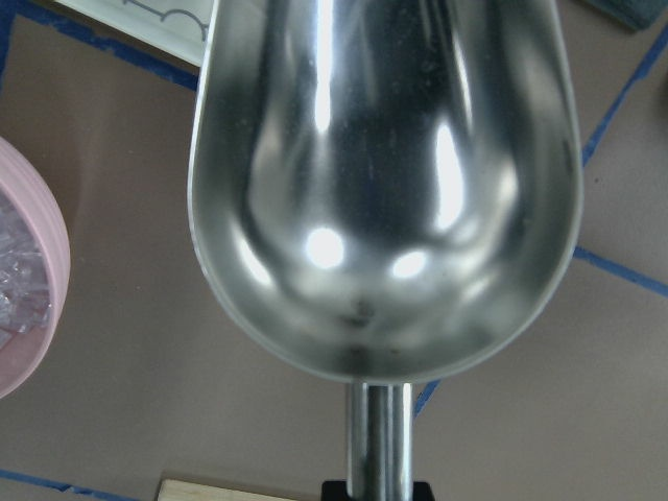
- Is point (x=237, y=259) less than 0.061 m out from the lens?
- no
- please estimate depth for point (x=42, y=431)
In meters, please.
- Maybe 0.425 m.
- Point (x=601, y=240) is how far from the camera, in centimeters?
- Its depth is about 39.8 cm.
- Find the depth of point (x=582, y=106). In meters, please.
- I'd say 0.350 m.
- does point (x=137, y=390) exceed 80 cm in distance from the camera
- no
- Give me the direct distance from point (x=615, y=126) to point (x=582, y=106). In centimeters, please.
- ~3.2 cm
